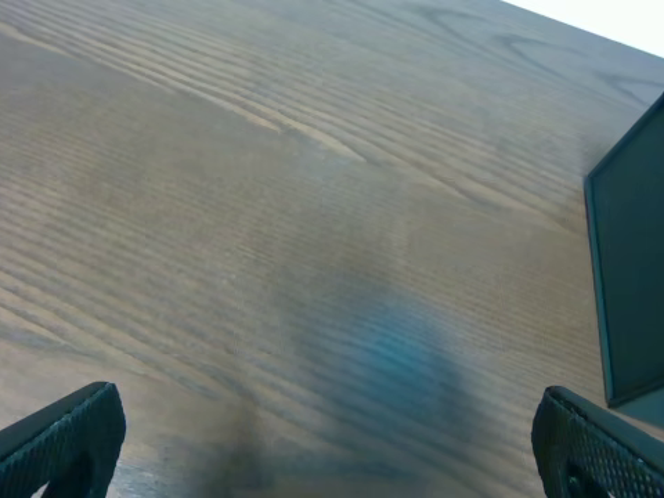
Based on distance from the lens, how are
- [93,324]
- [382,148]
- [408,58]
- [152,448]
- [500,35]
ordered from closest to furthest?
1. [152,448]
2. [93,324]
3. [382,148]
4. [408,58]
5. [500,35]

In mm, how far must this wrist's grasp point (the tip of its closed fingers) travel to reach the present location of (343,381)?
122

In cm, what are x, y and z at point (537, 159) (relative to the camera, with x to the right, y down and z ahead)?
(15.9, -6.9, 35.0)

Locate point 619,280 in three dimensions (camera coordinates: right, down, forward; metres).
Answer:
(0.169, 0.018, 0.264)

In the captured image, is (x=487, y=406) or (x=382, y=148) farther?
(x=382, y=148)

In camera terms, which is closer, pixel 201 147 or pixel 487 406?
pixel 487 406

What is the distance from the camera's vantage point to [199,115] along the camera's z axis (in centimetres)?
29.9

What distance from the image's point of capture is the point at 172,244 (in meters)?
0.237

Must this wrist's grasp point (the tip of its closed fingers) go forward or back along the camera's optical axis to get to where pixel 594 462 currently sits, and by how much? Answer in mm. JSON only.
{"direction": "back", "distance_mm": 20}

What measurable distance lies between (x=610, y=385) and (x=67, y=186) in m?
0.314

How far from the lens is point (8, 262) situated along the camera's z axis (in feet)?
0.697

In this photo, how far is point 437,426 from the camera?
0.688 ft

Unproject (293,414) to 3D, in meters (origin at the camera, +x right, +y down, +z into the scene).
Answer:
(-0.017, 0.074, 0.199)

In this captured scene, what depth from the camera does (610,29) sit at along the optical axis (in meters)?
0.535

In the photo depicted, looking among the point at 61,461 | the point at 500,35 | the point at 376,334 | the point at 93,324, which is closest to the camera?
the point at 61,461

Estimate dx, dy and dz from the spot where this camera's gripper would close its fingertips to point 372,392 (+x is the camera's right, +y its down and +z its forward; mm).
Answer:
(21, 34, 118)

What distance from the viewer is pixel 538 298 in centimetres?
26.8

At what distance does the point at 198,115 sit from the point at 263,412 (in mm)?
200

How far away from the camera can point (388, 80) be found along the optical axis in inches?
14.60

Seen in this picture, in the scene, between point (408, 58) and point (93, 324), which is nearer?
point (93, 324)

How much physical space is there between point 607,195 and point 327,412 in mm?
244

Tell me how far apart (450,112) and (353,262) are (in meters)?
0.179

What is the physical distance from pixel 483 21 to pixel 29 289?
18.94 inches

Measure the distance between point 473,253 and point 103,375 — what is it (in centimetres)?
21.2

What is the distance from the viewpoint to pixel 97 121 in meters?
0.277

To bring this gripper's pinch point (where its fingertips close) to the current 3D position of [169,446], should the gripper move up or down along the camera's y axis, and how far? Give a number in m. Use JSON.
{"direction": "down", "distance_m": 0.047}

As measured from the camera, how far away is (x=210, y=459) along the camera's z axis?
18.2 centimetres
